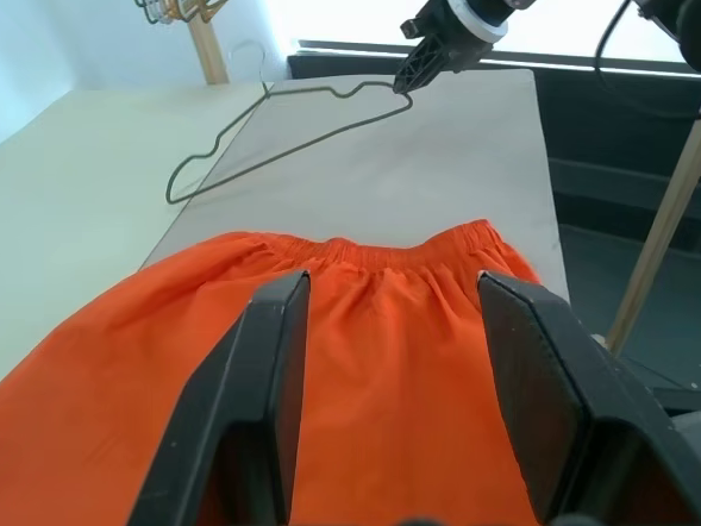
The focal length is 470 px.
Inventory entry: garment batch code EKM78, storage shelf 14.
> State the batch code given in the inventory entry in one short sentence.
The batch code is EKM78.
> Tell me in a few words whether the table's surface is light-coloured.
Yes, it is light-coloured.
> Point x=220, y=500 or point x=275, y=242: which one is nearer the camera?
Of point x=220, y=500 and point x=275, y=242, the shallower in depth is point x=220, y=500.
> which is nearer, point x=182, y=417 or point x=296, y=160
The nearer to the camera, of point x=182, y=417 and point x=296, y=160, is point x=182, y=417.
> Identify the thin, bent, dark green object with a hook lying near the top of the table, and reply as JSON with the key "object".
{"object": "clothes hanger"}
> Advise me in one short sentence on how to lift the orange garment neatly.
Grip it gently at both ends of its gathered edge and lift evenly so it doesn't bunch up.
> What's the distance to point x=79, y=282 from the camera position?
Measured from the camera, point x=79, y=282 is 17.6 inches away.
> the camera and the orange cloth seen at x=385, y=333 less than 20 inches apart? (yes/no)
Yes.
